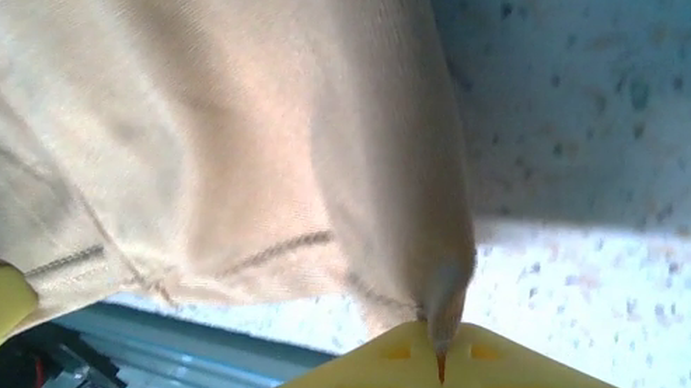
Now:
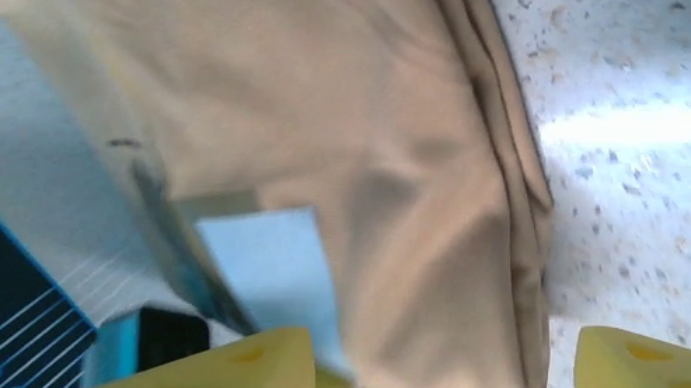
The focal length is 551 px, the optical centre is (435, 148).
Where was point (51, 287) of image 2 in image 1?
out of view
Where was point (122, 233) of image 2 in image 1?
out of view
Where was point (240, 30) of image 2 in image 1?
out of view
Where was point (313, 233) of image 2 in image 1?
out of view
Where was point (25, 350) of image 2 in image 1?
out of view
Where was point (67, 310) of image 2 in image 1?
out of view
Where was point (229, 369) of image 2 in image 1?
on the gripper
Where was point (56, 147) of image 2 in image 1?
out of view
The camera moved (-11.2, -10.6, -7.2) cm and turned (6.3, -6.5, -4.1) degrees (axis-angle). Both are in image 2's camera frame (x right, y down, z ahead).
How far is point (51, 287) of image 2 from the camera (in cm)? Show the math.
Match in image 1: out of view, so can't triangulate
Estimated depth ~ 65.2 cm
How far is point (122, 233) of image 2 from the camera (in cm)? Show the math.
Match in image 1: out of view, so can't triangulate
Estimated depth ~ 36.4 cm
